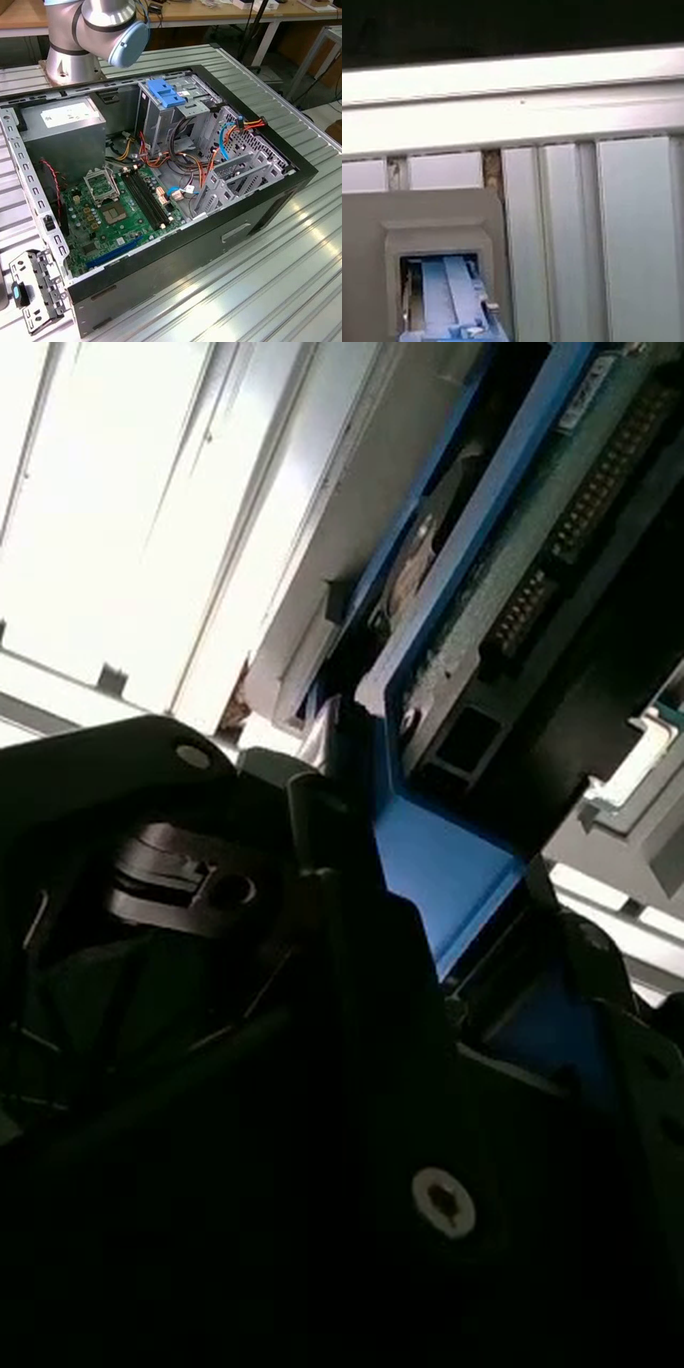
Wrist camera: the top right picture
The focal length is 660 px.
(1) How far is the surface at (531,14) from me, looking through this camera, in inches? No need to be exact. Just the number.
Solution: 44
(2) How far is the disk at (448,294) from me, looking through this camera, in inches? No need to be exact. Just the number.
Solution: 7
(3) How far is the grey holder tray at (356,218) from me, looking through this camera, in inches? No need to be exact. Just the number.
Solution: 10
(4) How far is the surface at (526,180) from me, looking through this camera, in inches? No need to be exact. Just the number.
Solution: 11
